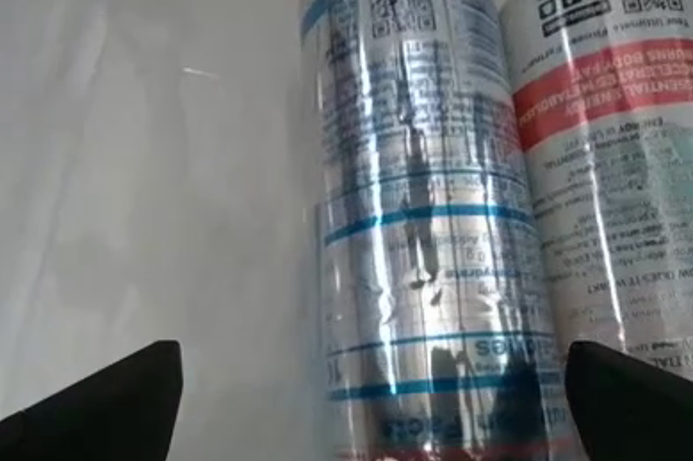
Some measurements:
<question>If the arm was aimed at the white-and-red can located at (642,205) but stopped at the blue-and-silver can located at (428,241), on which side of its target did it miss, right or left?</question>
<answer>Left</answer>
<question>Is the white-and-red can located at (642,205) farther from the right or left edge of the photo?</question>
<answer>Left</answer>
